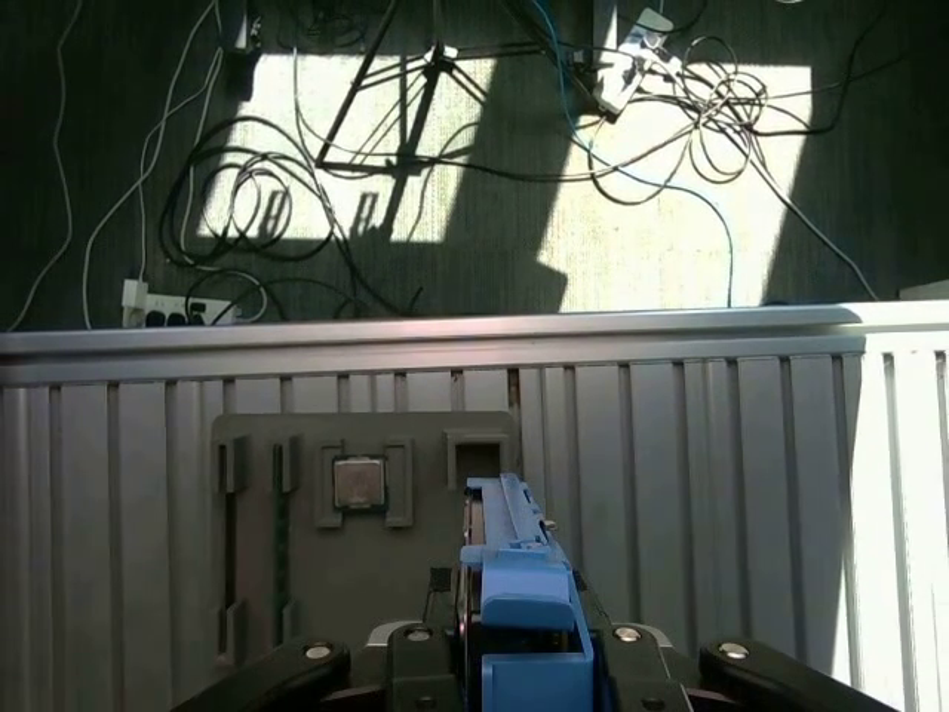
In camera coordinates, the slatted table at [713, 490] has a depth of 422 mm.
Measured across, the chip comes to 33 mm.
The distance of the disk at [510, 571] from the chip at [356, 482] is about 283 mm.
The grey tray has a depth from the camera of 395 mm.
